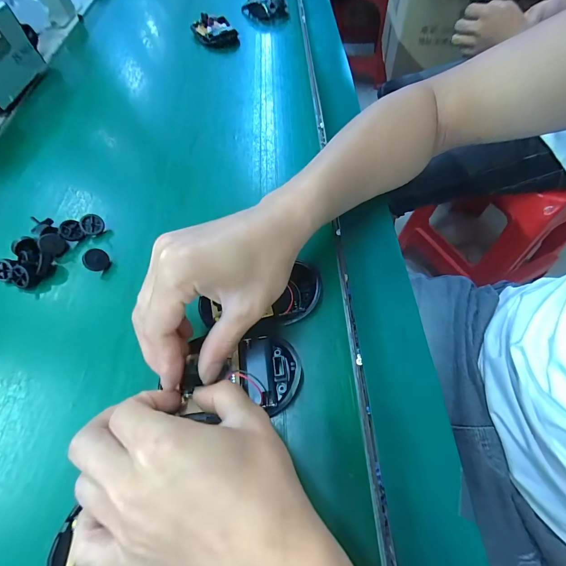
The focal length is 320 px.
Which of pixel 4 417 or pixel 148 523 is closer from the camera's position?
pixel 148 523

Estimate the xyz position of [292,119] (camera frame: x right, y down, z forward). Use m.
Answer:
(0.013, -0.203, 0.391)

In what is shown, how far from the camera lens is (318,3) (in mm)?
551

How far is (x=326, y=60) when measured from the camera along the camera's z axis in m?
0.462

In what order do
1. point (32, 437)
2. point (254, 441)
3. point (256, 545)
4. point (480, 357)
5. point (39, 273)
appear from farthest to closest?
point (480, 357)
point (39, 273)
point (32, 437)
point (254, 441)
point (256, 545)

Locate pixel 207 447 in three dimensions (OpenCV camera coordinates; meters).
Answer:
(-0.035, 0.077, 0.150)

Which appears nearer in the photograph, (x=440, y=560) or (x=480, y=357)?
(x=440, y=560)

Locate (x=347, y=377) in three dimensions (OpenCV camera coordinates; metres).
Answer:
(0.047, 0.069, 0.230)

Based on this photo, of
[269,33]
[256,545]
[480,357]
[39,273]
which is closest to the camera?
[256,545]

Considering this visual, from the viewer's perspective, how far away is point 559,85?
22.4cm

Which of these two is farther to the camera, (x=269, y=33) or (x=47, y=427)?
(x=269, y=33)

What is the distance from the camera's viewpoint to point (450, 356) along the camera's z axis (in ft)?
1.361

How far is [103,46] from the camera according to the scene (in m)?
0.687

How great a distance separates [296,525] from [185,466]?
0.179 ft

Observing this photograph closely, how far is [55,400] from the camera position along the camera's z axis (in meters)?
0.238

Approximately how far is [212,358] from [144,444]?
6.5cm

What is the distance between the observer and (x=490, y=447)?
1.078 ft

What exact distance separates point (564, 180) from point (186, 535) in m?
0.876

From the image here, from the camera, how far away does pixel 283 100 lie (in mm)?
406

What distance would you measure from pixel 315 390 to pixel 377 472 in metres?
0.064

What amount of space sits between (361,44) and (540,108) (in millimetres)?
2334

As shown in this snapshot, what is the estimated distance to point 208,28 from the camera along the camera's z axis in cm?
51.6

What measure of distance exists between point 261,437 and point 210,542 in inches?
1.79
